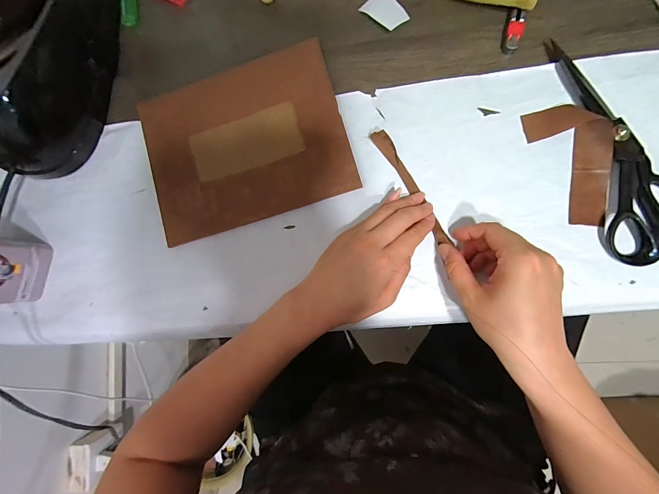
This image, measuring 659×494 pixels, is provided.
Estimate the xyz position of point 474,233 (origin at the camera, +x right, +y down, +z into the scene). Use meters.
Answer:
(0.137, -0.013, 0.288)

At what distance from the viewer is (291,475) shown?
0.249 meters

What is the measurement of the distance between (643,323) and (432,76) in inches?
43.58

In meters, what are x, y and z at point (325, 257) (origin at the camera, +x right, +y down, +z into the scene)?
(-0.004, 0.010, 0.304)

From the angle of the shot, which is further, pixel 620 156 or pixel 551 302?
pixel 620 156

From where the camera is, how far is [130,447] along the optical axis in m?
0.277

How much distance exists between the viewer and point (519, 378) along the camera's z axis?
0.798 ft

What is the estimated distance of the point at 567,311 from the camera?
0.301 m

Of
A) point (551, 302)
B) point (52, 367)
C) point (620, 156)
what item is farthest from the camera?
point (52, 367)

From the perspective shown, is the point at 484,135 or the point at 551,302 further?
the point at 484,135

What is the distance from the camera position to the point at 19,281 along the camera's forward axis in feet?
1.132

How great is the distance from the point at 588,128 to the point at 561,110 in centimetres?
3.2

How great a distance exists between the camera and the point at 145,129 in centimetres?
36.9

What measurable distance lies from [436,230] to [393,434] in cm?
21.8

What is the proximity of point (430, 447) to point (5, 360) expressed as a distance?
524 millimetres

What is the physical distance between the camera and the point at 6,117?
12.39 inches

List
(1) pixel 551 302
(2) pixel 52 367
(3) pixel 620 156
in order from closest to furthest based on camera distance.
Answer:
1. (1) pixel 551 302
2. (3) pixel 620 156
3. (2) pixel 52 367

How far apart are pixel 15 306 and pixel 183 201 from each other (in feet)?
0.825

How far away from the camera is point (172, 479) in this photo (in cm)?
28.0

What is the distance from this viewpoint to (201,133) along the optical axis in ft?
1.180

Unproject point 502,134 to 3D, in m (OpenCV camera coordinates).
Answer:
(0.181, -0.118, 0.321)

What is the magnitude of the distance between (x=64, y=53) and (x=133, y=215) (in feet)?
0.608

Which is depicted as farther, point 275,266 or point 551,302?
point 275,266
